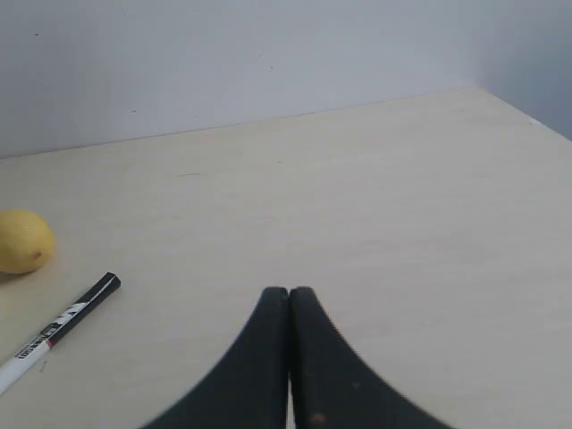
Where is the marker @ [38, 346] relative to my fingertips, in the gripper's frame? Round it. 0.18 m left, 0.14 m down and 0.17 m forward
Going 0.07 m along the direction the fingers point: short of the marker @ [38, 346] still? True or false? true
